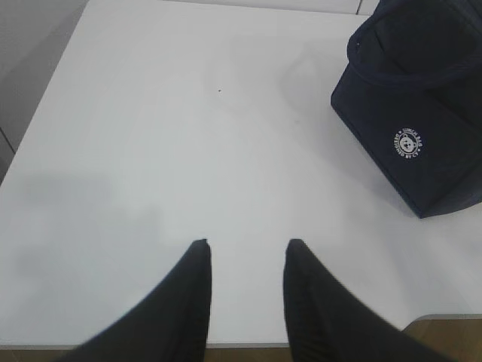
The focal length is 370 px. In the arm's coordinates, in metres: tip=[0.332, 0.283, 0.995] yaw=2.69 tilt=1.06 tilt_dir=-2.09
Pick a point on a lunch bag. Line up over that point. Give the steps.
Lunch bag: at (418, 105)
Where the gripper would land: below the picture
Offset right in the picture ≈ 0.196 m
Offset up in the picture ≈ 0.249 m
Picture right, in the arm's axes = (cos(yaw), sin(yaw)) = (cos(2.69), sin(2.69)) = (-0.900, 0.436)
Picture up, in the arm's axes = (-sin(yaw), cos(yaw)) = (-0.436, -0.900)
Move = offset right × picture right + offset up × picture up = 0.196 × (-0.900, 0.436) + 0.249 × (-0.436, -0.900) = (-0.285, -0.139) m
Goal = tip + move = (0.332, 0.283) + (-0.285, -0.139) = (0.047, 0.144) m
Length of the move = √((-0.285)² + (-0.139)²) = 0.317 m
Lined up before the move (within 0.02 m)? 0.317 ≥ 0.02, so no
